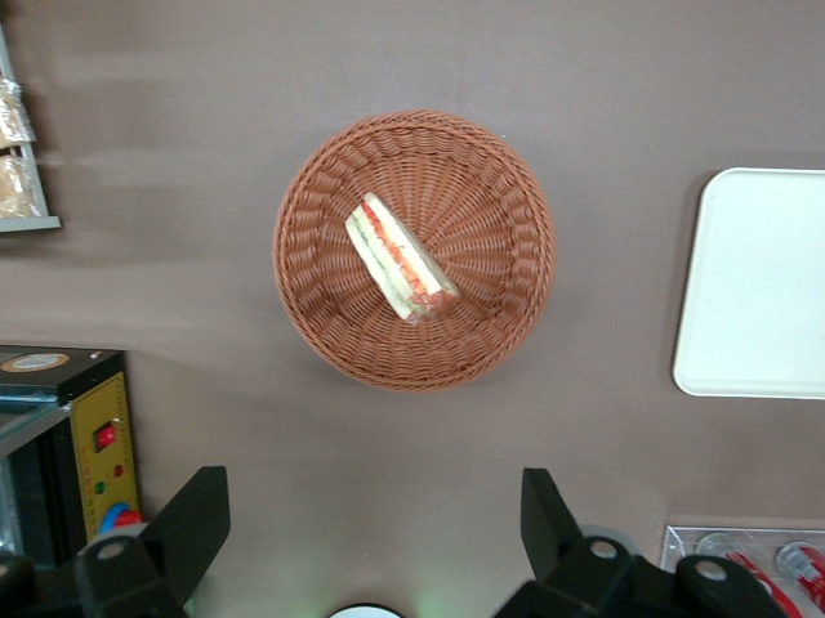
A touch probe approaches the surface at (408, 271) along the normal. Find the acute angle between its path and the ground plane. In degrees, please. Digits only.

52

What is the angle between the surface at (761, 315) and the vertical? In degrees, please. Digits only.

90

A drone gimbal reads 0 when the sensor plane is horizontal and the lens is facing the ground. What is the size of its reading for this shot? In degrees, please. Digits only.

13

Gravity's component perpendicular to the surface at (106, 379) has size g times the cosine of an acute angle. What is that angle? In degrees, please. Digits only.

89

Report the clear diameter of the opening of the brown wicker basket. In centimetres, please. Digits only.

27.6

